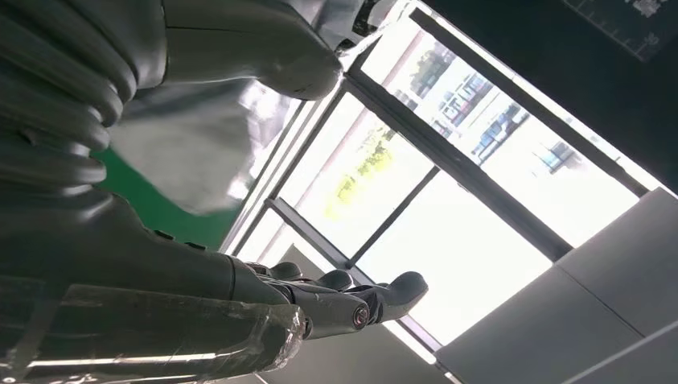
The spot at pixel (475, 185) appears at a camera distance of 2.4 meters.
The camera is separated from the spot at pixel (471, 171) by 2.4 meters.
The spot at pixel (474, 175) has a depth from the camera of 2.4 meters.
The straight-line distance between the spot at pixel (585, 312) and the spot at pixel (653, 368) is 0.4 meters.
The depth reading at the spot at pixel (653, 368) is 2.0 meters.
